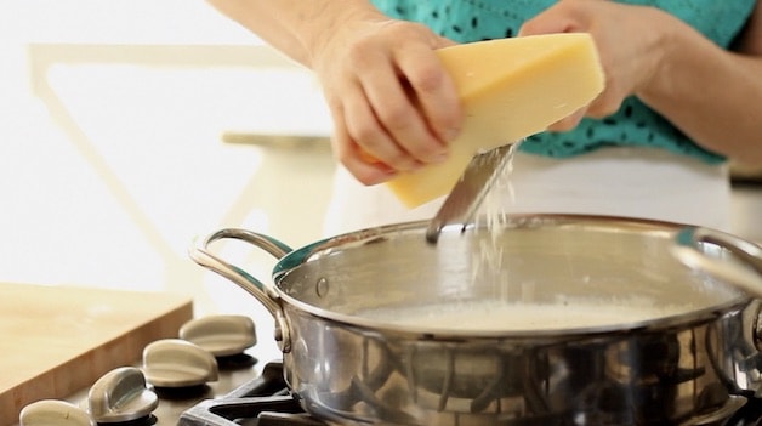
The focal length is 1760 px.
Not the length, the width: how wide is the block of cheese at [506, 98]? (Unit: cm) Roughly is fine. approximately 6 cm
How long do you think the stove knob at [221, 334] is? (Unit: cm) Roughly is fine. approximately 5 cm
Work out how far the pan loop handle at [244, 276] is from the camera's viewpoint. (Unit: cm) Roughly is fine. approximately 97 cm
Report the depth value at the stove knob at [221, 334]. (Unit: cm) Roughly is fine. approximately 115 cm
